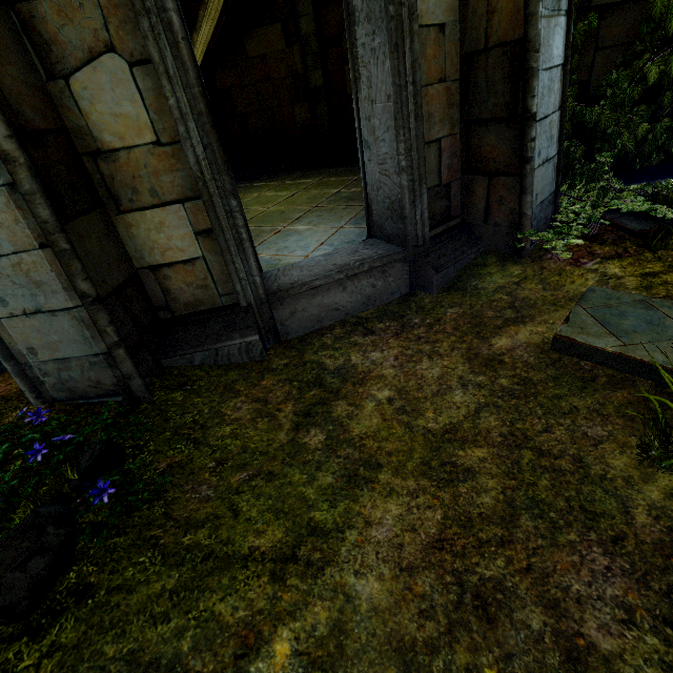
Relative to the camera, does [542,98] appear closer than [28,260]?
No

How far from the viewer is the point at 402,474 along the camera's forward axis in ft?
6.66

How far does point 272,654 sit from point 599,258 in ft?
12.9

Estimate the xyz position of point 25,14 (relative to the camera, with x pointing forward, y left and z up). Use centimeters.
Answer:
(210, 194, 201)

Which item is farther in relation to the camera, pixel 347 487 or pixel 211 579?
pixel 347 487

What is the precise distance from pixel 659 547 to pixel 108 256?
12.4ft

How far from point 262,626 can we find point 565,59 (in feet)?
16.3

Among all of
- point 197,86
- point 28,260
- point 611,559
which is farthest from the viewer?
point 197,86

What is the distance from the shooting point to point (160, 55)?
221cm

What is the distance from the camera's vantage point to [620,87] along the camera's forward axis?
420 centimetres

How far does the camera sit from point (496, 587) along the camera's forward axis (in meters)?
1.51

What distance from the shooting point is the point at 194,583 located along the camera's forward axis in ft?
5.19

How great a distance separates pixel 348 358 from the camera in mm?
3145

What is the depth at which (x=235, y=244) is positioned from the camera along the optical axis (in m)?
2.91

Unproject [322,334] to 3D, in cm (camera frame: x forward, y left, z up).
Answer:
(357, 15, 2)

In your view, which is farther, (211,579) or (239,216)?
(239,216)

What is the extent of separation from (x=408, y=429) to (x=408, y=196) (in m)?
2.30

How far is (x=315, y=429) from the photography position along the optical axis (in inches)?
95.4

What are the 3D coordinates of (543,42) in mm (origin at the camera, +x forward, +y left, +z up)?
(2848, -1749, 2487)

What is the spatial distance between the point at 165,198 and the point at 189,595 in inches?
105

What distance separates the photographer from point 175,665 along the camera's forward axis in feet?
4.38

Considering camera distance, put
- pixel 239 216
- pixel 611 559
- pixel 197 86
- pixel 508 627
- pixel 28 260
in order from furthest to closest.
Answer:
pixel 239 216 > pixel 197 86 > pixel 28 260 > pixel 611 559 > pixel 508 627

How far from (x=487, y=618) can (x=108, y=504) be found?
2.03 metres
